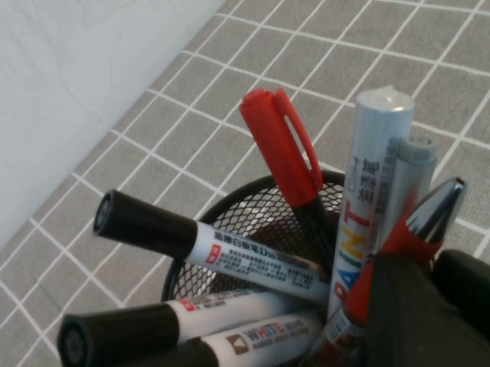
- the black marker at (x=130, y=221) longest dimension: 83 mm.
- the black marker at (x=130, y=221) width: 13 mm.
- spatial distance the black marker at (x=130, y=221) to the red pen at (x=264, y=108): 52 mm.
